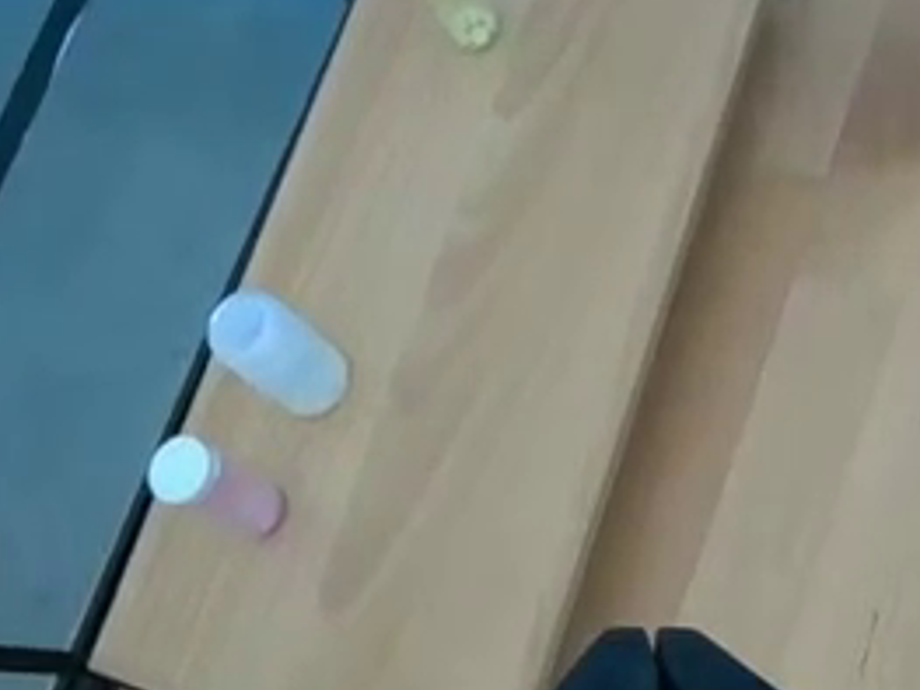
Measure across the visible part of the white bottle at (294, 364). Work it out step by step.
Actual span ≈ 6.6 cm
Endpoints: (216, 306), (340, 398)
Span in the image = √((340 - 216)² + (398 - 306)²) = 154 px
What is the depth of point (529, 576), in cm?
44.3
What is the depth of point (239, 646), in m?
0.47
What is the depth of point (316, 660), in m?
0.46
